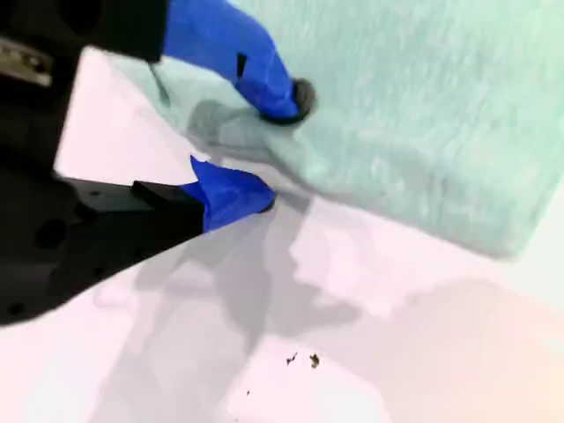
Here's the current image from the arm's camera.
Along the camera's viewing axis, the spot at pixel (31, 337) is 17.0 cm out.
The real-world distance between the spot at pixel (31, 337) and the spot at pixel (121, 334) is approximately 6.6 cm.
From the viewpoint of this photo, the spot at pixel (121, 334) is 14.2 cm away.
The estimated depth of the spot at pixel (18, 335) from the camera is 17.5 cm.
